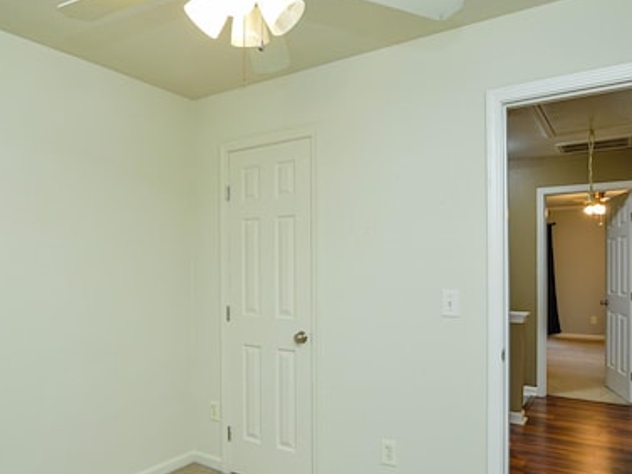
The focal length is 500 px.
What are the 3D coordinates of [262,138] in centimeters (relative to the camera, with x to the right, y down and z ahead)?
(-34, -60, 306)

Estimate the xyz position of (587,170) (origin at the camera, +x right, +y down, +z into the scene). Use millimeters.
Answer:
(2695, -653, 5251)

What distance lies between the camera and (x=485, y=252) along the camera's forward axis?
7.67ft

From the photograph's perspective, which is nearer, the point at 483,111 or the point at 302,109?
the point at 483,111

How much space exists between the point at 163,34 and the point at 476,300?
6.38 feet

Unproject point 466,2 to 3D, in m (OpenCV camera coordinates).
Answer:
(0.62, -0.98, 2.21)

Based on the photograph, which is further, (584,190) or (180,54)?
(584,190)

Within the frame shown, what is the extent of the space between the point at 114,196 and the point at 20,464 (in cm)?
149

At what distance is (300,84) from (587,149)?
3.51 metres

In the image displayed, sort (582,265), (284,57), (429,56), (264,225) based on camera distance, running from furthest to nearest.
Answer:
(582,265)
(264,225)
(429,56)
(284,57)

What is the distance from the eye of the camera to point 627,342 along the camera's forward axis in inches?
206

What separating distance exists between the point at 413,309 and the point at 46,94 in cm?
217

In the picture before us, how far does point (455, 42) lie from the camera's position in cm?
248

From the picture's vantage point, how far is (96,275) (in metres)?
2.70

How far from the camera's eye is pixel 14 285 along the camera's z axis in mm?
2310

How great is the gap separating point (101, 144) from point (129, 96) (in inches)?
14.9

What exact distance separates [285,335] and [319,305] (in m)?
0.32

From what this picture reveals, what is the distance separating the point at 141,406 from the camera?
9.57 feet

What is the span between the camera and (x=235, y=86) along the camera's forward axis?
124 inches

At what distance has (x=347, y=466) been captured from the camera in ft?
8.64

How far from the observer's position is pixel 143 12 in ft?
7.18

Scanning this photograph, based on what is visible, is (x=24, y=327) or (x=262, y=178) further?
(x=262, y=178)

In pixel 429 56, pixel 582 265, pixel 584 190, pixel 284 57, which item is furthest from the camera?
pixel 582 265
